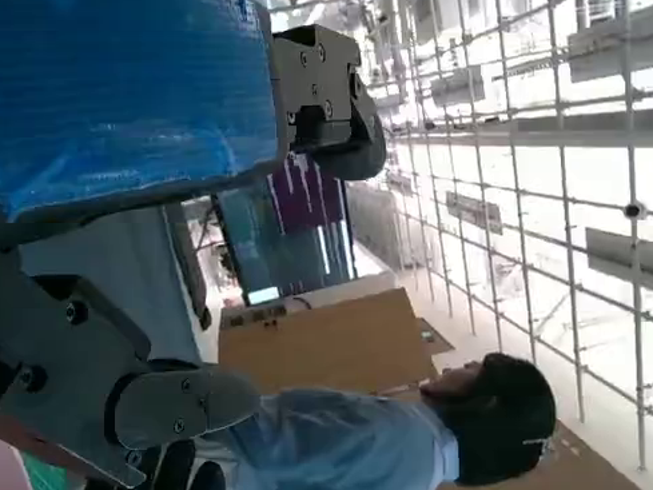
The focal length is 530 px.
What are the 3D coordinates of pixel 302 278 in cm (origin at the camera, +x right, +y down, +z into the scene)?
(-6.8, 9.4, 145.7)

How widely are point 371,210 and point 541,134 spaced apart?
1.714 meters

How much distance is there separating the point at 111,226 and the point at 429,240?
3822 mm

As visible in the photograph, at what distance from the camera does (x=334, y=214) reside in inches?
56.73

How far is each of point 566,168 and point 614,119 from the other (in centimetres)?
43.9

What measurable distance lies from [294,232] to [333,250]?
0.386 ft

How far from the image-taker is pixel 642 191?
8.406ft

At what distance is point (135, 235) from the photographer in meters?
1.050

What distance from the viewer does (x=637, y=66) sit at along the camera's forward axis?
241.2 cm

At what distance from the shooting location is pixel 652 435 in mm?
2633

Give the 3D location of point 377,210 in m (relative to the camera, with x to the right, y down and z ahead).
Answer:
(0.433, -0.297, 4.610)

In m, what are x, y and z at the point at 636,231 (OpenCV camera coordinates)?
(1.485, -0.062, 2.615)

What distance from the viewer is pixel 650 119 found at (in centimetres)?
243.3

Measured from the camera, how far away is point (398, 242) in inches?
183.41

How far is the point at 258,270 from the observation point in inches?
56.71

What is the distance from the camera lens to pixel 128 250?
3.456 ft
